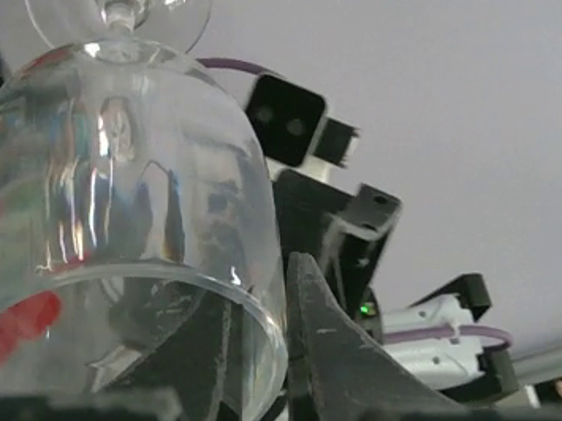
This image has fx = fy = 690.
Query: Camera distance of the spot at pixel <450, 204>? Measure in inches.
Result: 31.2 in
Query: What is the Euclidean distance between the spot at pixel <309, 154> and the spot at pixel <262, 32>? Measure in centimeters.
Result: 43.1 cm
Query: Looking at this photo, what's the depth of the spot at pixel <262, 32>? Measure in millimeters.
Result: 751 mm
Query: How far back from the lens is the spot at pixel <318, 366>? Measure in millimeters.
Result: 87 mm
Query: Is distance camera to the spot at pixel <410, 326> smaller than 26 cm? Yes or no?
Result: no
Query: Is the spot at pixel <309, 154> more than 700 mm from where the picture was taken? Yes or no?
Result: no
